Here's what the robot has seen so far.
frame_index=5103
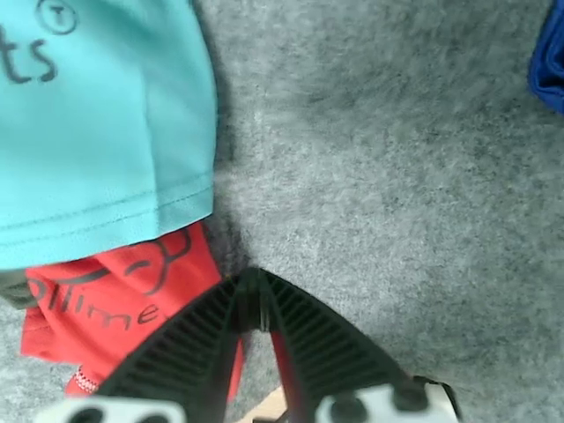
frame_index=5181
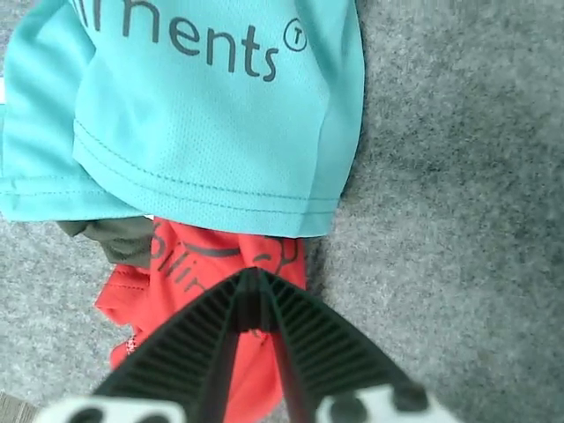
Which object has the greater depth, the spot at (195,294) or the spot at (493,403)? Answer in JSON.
{"value": "spot at (493,403)"}
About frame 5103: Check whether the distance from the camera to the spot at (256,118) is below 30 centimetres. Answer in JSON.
{"value": true}
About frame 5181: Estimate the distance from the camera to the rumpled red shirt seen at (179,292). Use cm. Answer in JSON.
{"value_cm": 19.6}
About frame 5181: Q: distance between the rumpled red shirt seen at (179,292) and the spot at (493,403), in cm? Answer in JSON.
{"value_cm": 19.6}
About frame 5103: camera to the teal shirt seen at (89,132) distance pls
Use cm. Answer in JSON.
{"value_cm": 13.7}
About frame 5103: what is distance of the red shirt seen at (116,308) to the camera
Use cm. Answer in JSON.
{"value_cm": 17.6}
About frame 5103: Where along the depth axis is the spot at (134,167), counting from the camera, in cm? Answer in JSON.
{"value_cm": 14.5}
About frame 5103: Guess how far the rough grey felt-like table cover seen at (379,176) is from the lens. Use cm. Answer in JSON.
{"value_cm": 20.5}
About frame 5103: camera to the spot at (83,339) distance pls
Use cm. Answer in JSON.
{"value_cm": 18.8}
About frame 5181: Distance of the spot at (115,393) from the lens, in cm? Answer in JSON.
{"value_cm": 8.0}
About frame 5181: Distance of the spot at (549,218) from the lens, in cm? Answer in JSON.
{"value_cm": 22.0}
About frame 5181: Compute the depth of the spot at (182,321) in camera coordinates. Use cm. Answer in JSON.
{"value_cm": 10.1}
